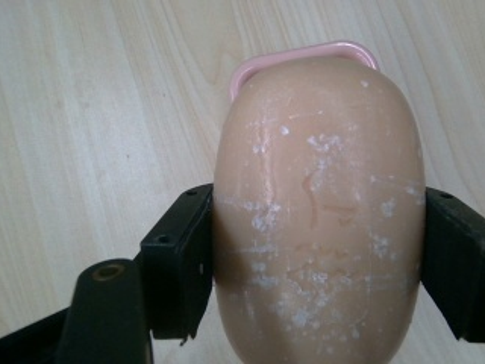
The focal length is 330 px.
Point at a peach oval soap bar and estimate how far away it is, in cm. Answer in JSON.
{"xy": [319, 194], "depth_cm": 6.8}
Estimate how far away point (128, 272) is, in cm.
6.4
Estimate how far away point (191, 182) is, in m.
0.21
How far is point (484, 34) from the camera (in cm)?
22.2
